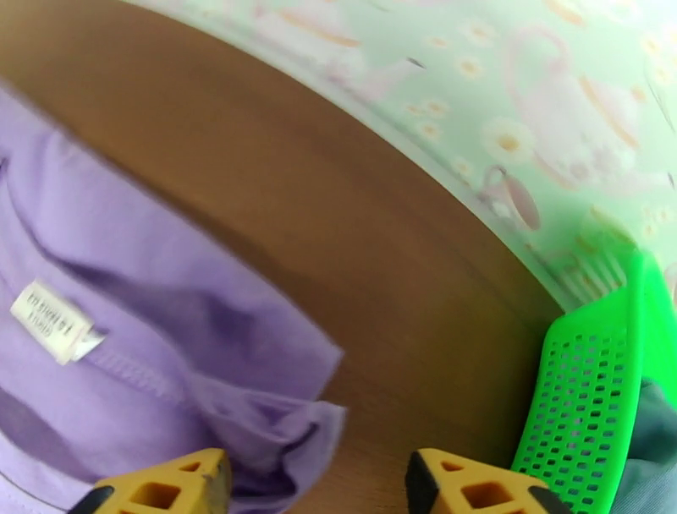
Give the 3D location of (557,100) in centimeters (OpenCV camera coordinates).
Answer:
(13.3, -10.6, 15.3)

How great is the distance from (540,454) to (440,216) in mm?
161

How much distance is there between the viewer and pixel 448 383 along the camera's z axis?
185 mm

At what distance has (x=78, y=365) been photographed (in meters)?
0.091

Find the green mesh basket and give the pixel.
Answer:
(592, 397)

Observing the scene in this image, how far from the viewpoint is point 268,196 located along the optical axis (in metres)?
0.161

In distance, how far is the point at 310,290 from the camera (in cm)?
16.1

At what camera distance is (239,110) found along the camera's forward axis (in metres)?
0.162

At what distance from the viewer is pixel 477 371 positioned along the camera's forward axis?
196 mm

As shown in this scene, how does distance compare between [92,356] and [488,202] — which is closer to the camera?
[92,356]

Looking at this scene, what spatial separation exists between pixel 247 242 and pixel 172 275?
4.2 cm

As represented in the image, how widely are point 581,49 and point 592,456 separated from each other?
8.32 inches

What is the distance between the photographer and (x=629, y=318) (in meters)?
0.137

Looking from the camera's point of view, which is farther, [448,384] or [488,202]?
[488,202]

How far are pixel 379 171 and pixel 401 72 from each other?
7.4 centimetres

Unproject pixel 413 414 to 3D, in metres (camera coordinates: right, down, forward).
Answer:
(0.043, 0.070, 0.173)

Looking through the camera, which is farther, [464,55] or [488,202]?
[488,202]

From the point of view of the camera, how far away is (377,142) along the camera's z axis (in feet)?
0.638
